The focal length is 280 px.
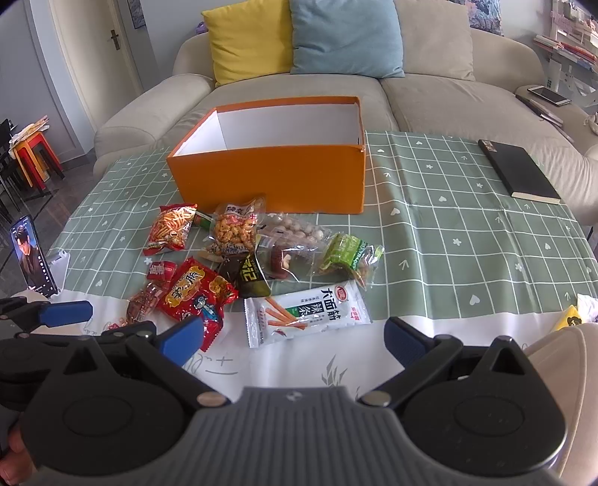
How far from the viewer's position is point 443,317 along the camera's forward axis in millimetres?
288

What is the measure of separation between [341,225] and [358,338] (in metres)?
0.18

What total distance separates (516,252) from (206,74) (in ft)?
4.55

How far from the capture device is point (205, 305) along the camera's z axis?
307 millimetres

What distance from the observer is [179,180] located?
407mm

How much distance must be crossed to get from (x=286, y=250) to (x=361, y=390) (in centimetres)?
18.2

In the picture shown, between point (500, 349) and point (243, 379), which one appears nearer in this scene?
point (500, 349)

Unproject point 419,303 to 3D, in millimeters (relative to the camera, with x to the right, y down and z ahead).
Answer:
(143, 59, 298)

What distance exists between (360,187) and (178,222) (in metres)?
0.27

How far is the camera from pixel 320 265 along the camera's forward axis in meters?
0.36

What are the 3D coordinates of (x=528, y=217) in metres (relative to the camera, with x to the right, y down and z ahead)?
(0.414, -0.063, 0.368)

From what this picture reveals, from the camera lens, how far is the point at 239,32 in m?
0.90

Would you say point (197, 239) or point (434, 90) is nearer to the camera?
point (197, 239)

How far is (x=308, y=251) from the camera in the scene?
36.3cm

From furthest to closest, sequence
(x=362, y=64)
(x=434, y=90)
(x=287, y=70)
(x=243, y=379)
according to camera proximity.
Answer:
1. (x=287, y=70)
2. (x=362, y=64)
3. (x=434, y=90)
4. (x=243, y=379)

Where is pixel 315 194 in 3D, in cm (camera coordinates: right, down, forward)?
(2.8, -8.3, 39.9)

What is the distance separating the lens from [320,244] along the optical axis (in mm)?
373

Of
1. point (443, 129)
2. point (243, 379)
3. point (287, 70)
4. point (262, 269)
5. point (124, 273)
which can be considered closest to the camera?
point (243, 379)

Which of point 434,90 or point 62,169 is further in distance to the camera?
point 62,169

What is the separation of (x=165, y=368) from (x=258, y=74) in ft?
4.03

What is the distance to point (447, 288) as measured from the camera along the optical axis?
31.2 cm

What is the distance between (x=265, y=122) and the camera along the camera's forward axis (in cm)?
52.8

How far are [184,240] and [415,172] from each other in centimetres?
41.6
